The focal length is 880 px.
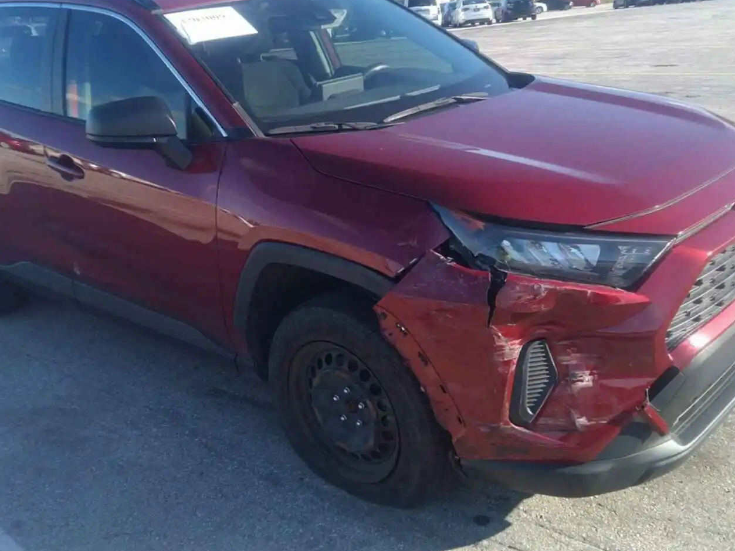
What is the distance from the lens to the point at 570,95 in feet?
12.7

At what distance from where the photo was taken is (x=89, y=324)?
207 inches

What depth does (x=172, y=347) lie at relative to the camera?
4.65 meters

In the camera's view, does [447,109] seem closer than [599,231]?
No

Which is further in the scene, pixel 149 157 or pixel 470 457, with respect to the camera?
pixel 149 157

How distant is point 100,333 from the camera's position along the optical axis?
5.11m

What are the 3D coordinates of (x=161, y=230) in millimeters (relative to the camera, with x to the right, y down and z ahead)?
(-848, -185, 3634)

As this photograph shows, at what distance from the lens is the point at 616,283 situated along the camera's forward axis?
2580 millimetres

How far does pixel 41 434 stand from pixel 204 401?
734 mm

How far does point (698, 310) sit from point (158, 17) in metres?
2.44

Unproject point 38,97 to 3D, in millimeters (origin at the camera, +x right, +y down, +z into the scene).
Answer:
(-1607, -873, 4300)

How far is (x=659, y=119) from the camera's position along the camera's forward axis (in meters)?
3.46

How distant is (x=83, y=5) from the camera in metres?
4.07

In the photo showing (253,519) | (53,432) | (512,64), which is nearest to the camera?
(253,519)

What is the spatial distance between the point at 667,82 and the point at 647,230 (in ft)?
42.0

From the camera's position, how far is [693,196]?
2820 millimetres

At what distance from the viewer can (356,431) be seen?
3.18 meters

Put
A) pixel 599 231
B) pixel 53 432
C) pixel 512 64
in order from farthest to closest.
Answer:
pixel 512 64 > pixel 53 432 > pixel 599 231

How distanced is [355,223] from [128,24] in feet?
5.34

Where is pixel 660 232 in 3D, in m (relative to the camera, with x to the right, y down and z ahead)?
(0.88, -0.13, 2.63)

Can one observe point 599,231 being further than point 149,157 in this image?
No

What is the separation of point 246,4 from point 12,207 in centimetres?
168

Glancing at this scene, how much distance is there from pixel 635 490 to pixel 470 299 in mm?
1235
